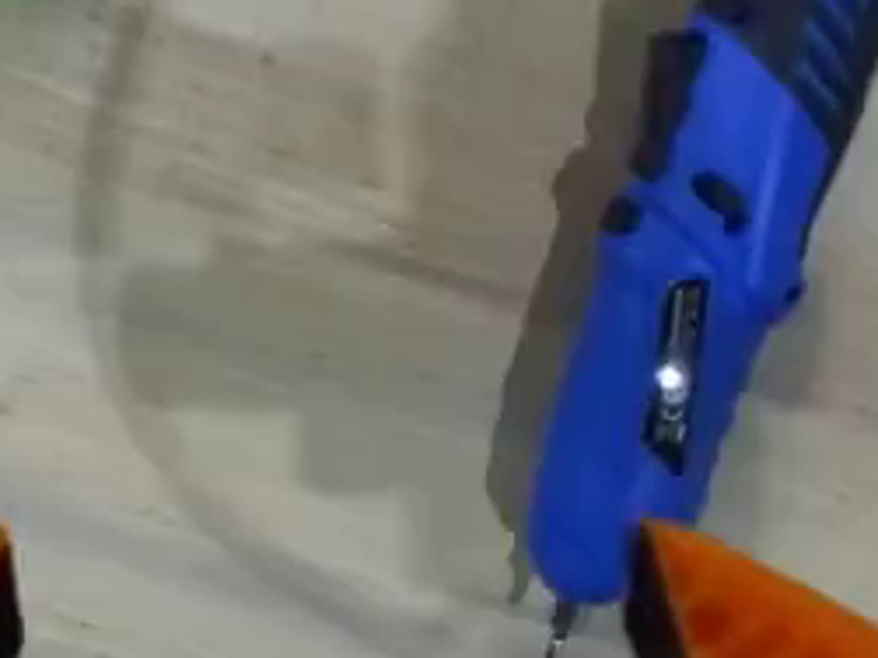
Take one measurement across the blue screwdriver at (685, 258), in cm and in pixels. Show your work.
Real size ≈ 5.2 cm
Endpoints: (602, 232), (799, 294)
Apparent size = √((799 - 602)² + (294 - 232)²) = 207 px
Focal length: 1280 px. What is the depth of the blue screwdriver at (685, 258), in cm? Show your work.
Depth = focal length · real size / apparent size = 1280 · 5.2 / 207 = 32.2 cm
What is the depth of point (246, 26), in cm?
33.3
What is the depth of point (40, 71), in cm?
34.0
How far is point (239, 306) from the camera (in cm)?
36.3
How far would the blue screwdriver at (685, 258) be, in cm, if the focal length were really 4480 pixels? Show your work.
Depth = focal length · real size / apparent size = 4480 · 5.2 / 207 = 112.5 cm
